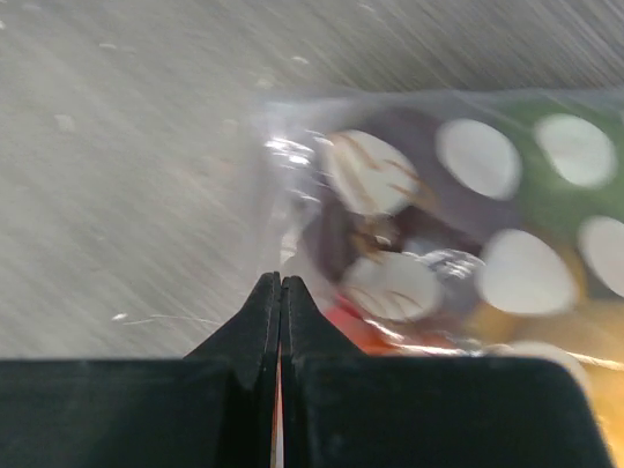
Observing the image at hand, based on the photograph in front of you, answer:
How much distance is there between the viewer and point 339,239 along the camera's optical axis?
0.477ft

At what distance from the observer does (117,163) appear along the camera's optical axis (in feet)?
0.841

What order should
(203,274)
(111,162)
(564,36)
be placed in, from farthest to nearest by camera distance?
1. (203,274)
2. (111,162)
3. (564,36)

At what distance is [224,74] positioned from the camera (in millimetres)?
238

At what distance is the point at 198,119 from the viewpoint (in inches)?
9.69

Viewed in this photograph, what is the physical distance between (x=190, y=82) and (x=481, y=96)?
0.502ft

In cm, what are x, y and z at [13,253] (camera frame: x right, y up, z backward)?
(-19.1, -1.3, -27.9)

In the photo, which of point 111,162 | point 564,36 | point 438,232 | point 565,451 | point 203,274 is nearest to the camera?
point 565,451

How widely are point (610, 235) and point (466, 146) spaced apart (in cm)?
5.3

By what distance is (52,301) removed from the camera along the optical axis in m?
0.288

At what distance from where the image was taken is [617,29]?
0.224 meters

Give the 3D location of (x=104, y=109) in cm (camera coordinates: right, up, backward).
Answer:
(-11.6, 7.0, -24.7)

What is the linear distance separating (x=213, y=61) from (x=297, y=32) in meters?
0.047

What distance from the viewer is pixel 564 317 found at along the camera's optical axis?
13.7cm

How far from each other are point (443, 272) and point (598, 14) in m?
0.174

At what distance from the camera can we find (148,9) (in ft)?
0.751

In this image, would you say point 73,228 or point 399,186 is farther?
point 73,228

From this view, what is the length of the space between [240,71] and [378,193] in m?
0.136

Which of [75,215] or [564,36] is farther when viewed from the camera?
[75,215]

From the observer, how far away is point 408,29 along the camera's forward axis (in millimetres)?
227

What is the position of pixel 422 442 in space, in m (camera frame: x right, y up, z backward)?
(0.008, -0.014, -0.032)

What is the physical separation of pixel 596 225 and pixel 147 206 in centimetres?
22.1

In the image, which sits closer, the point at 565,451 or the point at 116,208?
the point at 565,451
